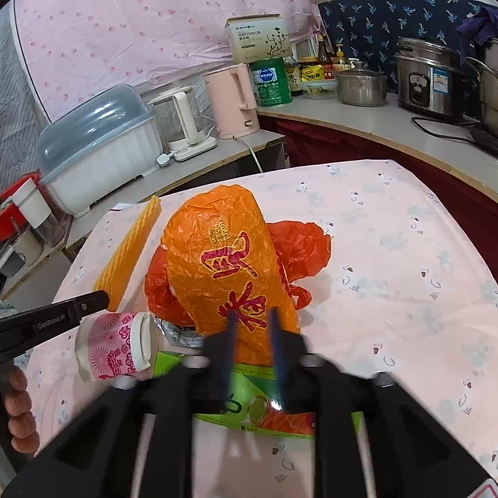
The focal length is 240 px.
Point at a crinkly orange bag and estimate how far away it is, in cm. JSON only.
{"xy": [222, 260], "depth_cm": 13.0}
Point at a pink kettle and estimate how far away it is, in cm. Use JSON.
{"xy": [228, 87], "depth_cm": 58.2}
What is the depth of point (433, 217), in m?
0.252
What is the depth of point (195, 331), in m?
0.208
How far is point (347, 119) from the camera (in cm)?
49.9
